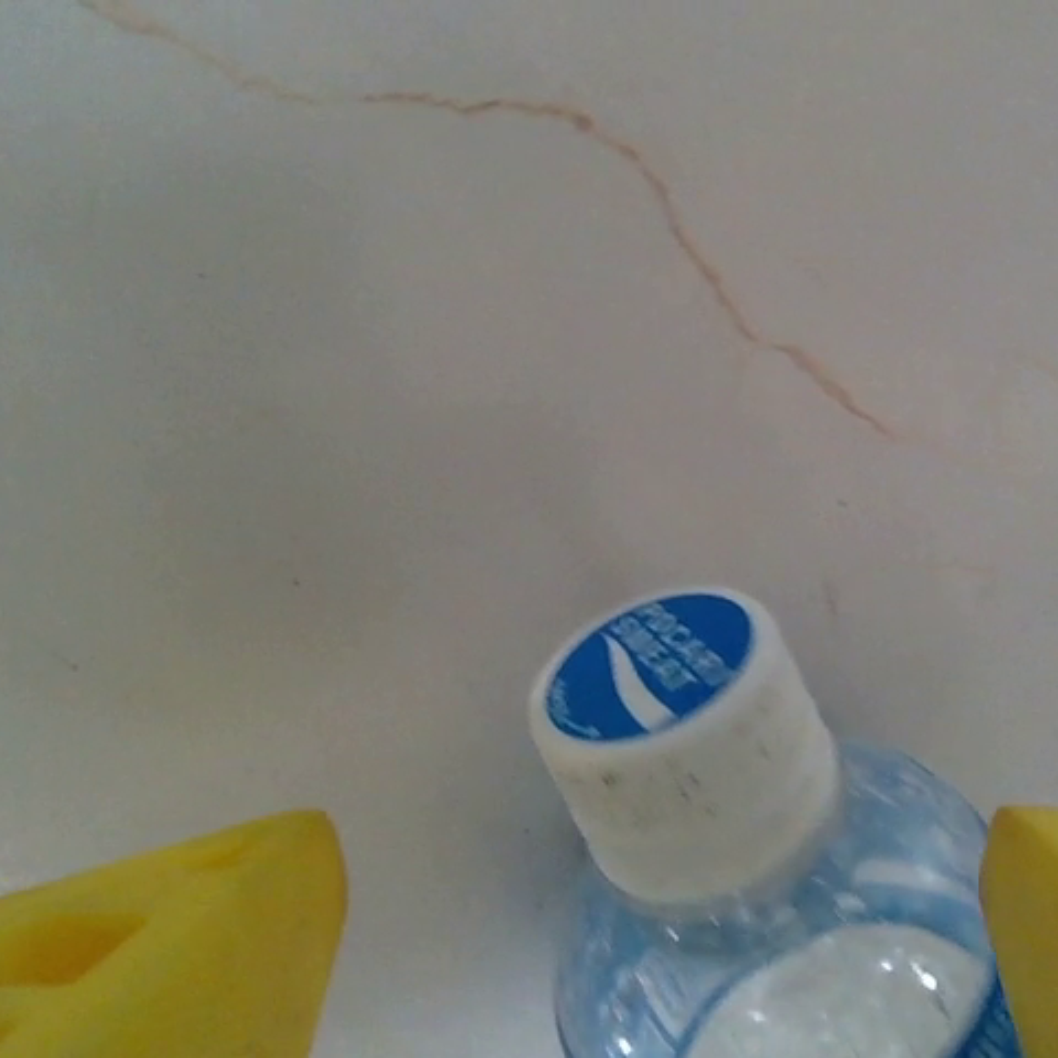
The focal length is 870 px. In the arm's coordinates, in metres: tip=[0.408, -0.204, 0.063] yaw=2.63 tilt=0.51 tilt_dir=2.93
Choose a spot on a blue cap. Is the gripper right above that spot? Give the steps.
Blue cap: pixel (677, 717)
Spot straight below the gripper: (659, 850)
Offset right in the picture ≈ 0.002 m
Offset up in the picture ≈ 0.016 m
Picture right, in the arm's axes = (cos(yaw), sin(yaw)) = (cos(2.63), sin(2.63)) = (-0.872, 0.490)
Picture up, in the arm's axes = (-sin(yaw), cos(yaw)) = (-0.490, -0.872)
Move = offset right × picture right + offset up × picture up = 0.002 × (-0.872, 0.490) + 0.016 × (-0.490, -0.872) = (-0.010, -0.013) m
Target = tip + move = (0.408, -0.204) + (-0.010, -0.013) = (0.398, -0.217) m
Length of the move = √((-0.010)² + (-0.013)²) = 0.016 m
Lined up (within 0.02 m)? 0.016 < 0.02, so yes
